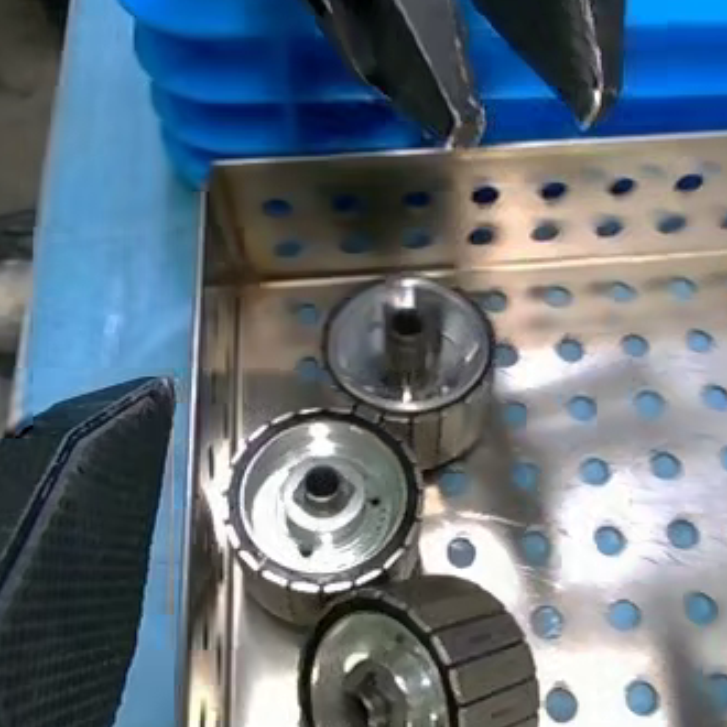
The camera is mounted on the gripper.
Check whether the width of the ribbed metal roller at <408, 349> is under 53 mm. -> Yep
